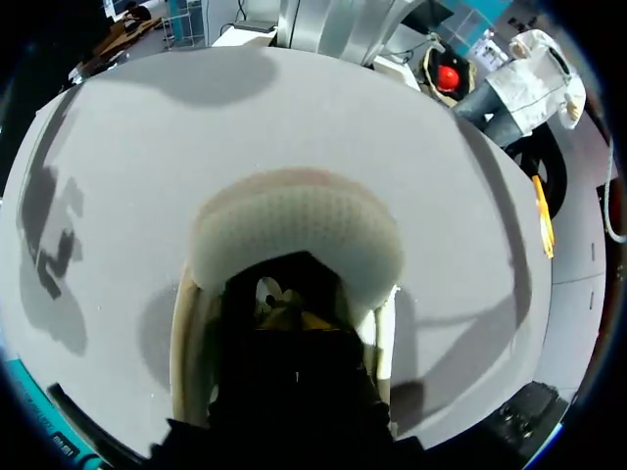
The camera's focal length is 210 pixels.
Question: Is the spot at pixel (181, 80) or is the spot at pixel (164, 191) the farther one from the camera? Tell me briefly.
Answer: I think the spot at pixel (181, 80).

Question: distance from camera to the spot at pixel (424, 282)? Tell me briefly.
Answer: It's 164mm away.

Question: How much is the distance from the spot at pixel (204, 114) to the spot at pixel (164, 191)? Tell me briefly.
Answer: I'd say 85mm.

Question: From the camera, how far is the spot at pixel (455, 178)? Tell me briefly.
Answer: 204mm from the camera.

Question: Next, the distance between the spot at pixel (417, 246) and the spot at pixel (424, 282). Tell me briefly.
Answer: It's about 34mm.

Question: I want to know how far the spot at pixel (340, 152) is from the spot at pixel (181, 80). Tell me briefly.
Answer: That's roughly 210mm.

